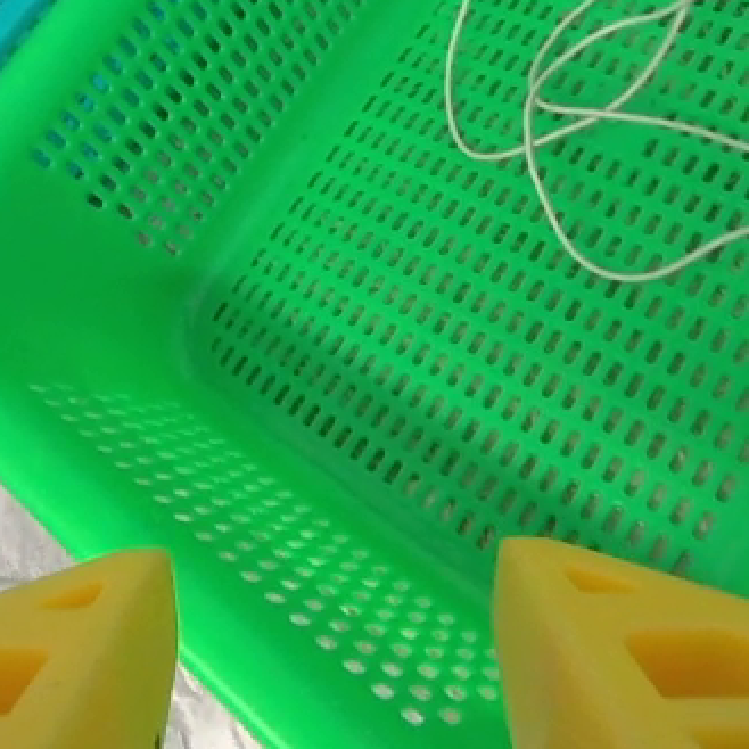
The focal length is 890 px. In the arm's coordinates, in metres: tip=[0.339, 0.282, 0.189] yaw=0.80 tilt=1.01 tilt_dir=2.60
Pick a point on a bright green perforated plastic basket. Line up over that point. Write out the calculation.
Bright green perforated plastic basket: pixel (48, 272)
Going straight down, the gripper lands at: (554, 686)
Gap right in the picture ≈ -0.126 m
Gap up in the picture ≈ 0.116 m
Picture right, in the arm's axes = (cos(yaw), sin(yaw)) = (cos(0.80), sin(0.80)) = (0.697, 0.717)
Picture up, in the arm's axes = (-sin(yaw), cos(yaw)) = (-0.717, 0.697)
Move = gap right × picture right + gap up × picture up = -0.126 × (0.697, 0.717) + 0.116 × (-0.717, 0.697) = (-0.171, -0.009) m
Goal = tip + move = (0.339, 0.282) + (-0.171, -0.009) = (0.168, 0.273) m
Distance to move = √((-0.171)² + (-0.009)²) = 0.171 m
Already lined up (within 0.02 m)? 0.171 ≥ 0.02, so no
